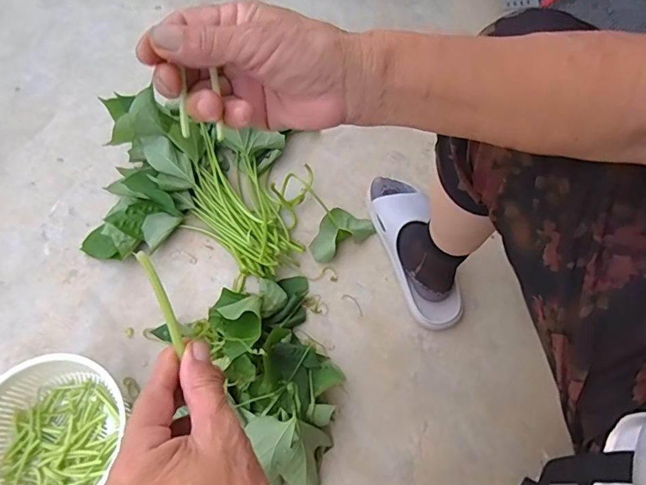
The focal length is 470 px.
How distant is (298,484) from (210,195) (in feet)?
1.565

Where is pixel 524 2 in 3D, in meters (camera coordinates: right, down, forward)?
(0.453, -0.540, 1.057)

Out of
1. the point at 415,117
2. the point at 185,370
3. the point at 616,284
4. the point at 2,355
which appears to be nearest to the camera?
the point at 185,370

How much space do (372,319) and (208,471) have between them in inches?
21.36

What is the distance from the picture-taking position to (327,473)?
0.671 metres

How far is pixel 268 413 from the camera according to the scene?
638mm

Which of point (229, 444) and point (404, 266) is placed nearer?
point (229, 444)

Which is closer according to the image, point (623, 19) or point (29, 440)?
point (29, 440)

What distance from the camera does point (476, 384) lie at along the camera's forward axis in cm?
72.6

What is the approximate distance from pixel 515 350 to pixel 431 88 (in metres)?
0.584

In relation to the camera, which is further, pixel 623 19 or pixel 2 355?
pixel 623 19

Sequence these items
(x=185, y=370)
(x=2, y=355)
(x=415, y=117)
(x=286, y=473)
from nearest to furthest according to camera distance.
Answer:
1. (x=185, y=370)
2. (x=415, y=117)
3. (x=286, y=473)
4. (x=2, y=355)

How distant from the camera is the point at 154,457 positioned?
23.0cm

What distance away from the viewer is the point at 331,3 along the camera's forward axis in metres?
1.058

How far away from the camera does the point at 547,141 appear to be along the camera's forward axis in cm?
32.6

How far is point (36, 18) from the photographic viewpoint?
107.6cm

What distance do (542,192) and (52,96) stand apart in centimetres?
96.2

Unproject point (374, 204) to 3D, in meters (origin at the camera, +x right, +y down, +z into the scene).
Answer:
(0.089, -0.066, 0.814)

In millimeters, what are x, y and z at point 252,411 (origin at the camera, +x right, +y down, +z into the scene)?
(-96, 232, 651)

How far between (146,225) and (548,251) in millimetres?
633

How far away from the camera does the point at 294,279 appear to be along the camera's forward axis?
772 mm

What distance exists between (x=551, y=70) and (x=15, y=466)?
80.0 centimetres

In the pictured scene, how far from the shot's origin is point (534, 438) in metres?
0.698
